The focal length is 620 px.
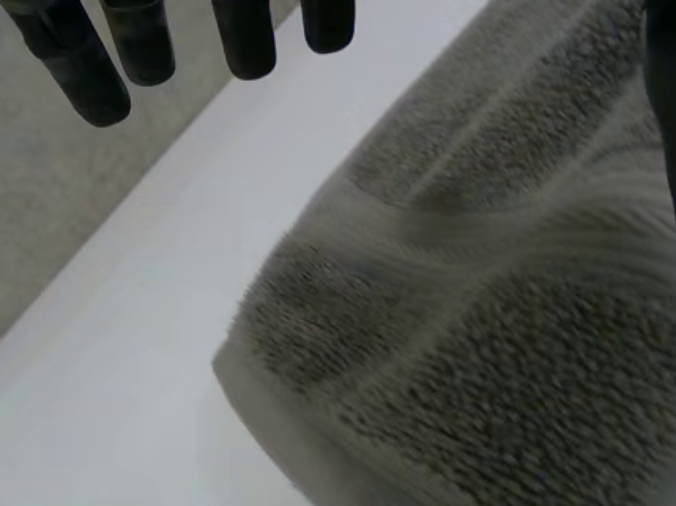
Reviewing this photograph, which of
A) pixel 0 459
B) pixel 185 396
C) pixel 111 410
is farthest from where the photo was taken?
pixel 0 459

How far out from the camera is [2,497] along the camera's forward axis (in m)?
0.385

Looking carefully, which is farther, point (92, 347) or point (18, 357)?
point (18, 357)

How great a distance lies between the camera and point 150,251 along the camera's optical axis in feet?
1.576

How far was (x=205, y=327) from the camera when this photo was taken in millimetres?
341

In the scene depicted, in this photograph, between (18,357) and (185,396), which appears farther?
(18,357)

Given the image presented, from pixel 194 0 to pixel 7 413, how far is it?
0.426 meters

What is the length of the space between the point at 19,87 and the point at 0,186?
0.096 metres

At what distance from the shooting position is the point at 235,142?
509 millimetres

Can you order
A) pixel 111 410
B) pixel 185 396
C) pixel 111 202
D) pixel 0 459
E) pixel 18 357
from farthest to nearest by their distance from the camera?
pixel 111 202
pixel 18 357
pixel 0 459
pixel 111 410
pixel 185 396

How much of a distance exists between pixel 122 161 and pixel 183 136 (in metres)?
0.068

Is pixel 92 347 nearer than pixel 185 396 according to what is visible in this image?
No

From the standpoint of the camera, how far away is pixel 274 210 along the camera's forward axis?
0.375 m

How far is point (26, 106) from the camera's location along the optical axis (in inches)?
23.21

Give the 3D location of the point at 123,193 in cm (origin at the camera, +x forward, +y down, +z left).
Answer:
(64.7, -6.2, 22.3)

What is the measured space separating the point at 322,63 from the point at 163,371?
0.270 metres

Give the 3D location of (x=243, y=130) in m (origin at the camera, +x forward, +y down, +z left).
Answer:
(0.514, -0.101, 0.078)

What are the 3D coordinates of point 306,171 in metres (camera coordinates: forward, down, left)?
(0.379, -0.050, 0.019)

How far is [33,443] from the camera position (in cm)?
40.5

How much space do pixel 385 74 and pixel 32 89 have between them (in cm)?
37.7

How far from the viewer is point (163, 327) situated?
37.8 centimetres

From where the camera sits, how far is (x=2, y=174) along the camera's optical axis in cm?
59.4

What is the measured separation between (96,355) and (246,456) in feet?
0.719
